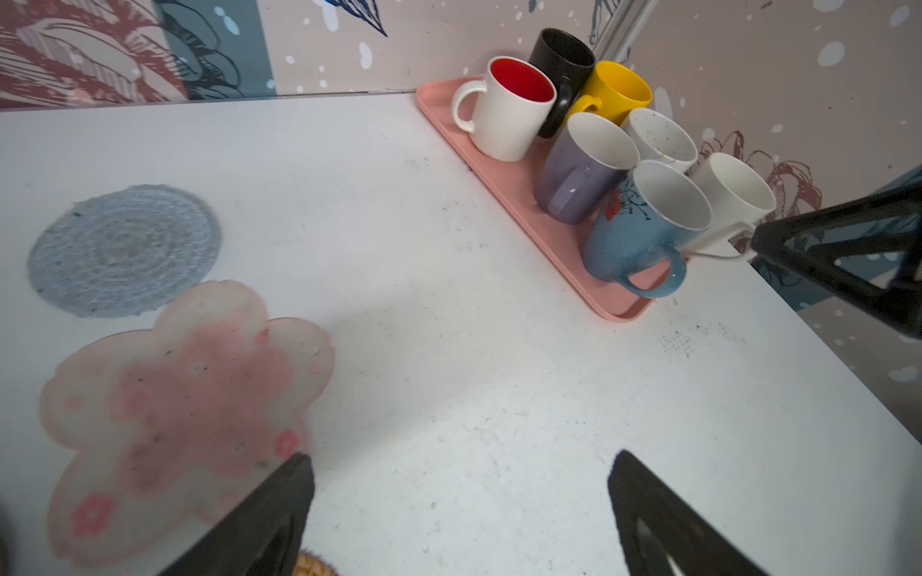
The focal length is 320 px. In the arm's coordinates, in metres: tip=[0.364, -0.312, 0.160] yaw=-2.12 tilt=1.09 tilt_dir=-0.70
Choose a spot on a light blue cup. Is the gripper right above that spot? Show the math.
Light blue cup: at (654, 214)
Where the gripper would land: (393, 497)
Offset right in the image ≈ 0.186 m
Offset up in the image ≈ 0.184 m
Image right, in the arm's axes = (cos(yaw), sin(yaw)) = (cos(-2.12), sin(-2.12)) = (-0.522, -0.853)
Image up, in the arm's axes = (-sin(yaw), cos(yaw)) = (0.853, -0.522)
Move = offset right · image right + offset up · image up = 0.186 · (-0.522, -0.853) + 0.184 · (0.853, -0.522) = (0.060, -0.255) m
New position = tip + move = (0.364, -0.312) + (0.060, -0.255) = (0.424, -0.567) m
Distance to move = √(0.060² + (-0.255)²) = 0.262 m
Lined up (within 0.02 m)? 0.262 ≥ 0.02, so no
